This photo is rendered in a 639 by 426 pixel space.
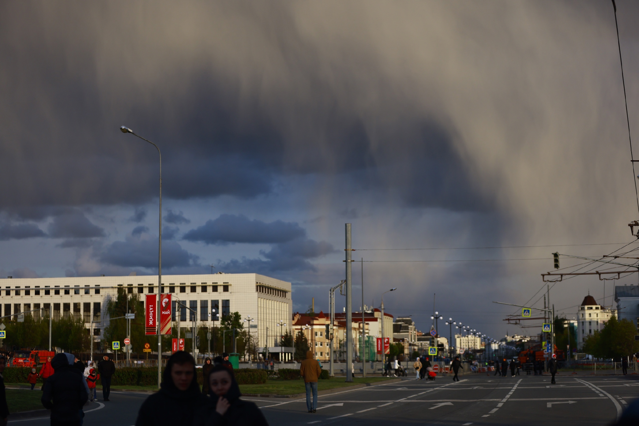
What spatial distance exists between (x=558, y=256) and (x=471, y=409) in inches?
748

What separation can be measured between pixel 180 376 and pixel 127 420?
50.5ft

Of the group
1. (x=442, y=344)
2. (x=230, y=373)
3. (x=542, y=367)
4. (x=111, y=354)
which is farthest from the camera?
(x=442, y=344)

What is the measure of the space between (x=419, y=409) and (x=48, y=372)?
14.1 meters

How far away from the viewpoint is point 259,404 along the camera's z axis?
25.1 meters

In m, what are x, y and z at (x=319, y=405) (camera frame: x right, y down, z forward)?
(0.00, 6.85, 25.47)

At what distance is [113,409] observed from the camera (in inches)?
938

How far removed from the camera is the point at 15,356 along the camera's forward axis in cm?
7369

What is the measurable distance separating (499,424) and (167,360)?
13713 mm

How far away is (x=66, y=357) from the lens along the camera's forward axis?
10.0 meters

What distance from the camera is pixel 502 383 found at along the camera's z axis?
41.3 m

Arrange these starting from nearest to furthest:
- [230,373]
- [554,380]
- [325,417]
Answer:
1. [230,373]
2. [325,417]
3. [554,380]

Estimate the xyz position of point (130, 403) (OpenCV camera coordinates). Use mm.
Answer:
(-6940, 7027, 26297)

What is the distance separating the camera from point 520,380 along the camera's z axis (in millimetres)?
47594

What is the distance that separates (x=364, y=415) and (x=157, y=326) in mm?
17067

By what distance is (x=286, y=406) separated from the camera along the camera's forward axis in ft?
81.0

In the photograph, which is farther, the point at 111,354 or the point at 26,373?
the point at 26,373

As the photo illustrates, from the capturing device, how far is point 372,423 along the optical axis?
59.4ft

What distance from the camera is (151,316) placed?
40219mm

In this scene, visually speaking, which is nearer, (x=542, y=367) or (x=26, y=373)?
(x=26, y=373)

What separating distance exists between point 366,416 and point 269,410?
389 cm

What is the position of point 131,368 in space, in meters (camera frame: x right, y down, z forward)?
(-10.34, 8.53, 39.28)

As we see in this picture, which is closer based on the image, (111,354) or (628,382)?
(111,354)
